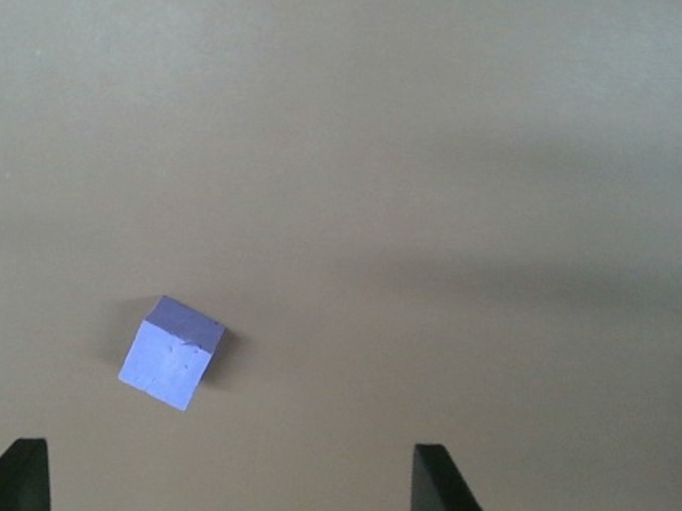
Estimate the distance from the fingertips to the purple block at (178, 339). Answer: Approximately 13.2 in
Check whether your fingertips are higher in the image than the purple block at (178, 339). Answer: No
